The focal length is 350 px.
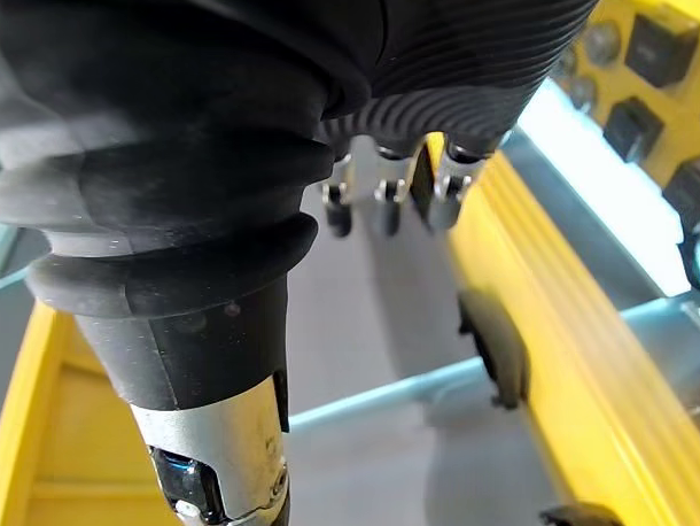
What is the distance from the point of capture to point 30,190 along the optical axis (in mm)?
48

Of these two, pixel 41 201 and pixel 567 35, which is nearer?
pixel 41 201

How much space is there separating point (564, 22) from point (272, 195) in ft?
0.233

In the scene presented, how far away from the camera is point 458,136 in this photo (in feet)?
0.379

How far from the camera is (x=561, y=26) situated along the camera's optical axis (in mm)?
76

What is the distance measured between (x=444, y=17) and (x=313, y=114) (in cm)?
3.2

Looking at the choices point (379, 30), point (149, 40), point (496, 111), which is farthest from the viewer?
point (496, 111)

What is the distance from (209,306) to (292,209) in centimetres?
2.4

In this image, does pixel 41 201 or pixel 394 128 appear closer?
pixel 41 201

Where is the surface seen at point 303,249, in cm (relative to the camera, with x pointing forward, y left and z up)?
(7.3, 1.0, 0.3)

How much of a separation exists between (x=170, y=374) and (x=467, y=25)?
0.091 m

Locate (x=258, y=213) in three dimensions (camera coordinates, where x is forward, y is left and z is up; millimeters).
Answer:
(61, 16, 9)

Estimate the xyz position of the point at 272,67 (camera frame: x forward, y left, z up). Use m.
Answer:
(0.053, 0.012, 0.029)

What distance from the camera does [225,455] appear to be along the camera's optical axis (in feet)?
0.259

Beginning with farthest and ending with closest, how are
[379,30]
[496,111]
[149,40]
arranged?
[496,111] > [379,30] > [149,40]

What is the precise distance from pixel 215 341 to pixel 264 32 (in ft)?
0.172

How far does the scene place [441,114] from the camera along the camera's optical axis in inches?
3.90

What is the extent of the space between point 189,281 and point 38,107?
0.029m

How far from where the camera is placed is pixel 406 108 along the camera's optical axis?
0.309ft

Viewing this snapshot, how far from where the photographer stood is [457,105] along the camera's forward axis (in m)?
0.095

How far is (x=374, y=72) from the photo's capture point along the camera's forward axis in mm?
76

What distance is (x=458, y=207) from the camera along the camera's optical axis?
0.574ft

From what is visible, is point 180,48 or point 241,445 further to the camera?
point 241,445
